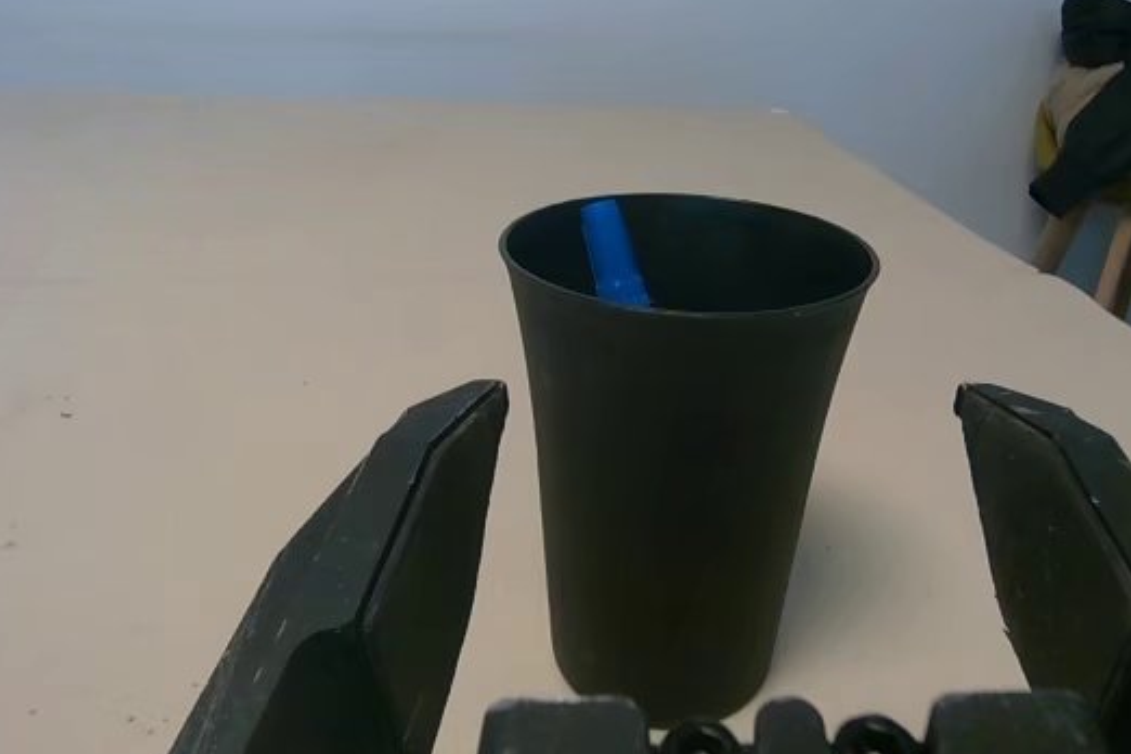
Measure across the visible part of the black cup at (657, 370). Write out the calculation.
Actual size ~ 12.9 cm
Endpoints: (571, 684), (705, 197)
Apparent size = sqrt((705 - 571)**2 + (684 - 197)**2) = 505 px
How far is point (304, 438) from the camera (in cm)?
32.4
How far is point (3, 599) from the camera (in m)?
0.24
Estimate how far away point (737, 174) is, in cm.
75.7
